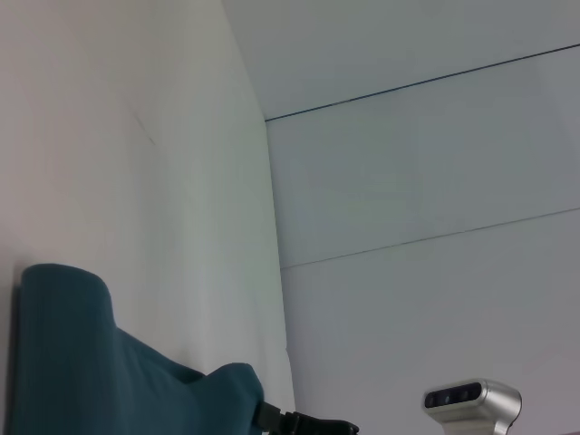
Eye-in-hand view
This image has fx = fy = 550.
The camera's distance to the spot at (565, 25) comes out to 115.5 centimeters.
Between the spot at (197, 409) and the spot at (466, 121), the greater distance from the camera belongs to the spot at (466, 121).
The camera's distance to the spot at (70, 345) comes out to 25.8 centimeters.
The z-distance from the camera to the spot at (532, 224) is 102.9 centimeters.
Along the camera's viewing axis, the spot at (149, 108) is 52.4 centimeters out.
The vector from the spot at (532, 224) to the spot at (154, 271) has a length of 80.9 centimeters.
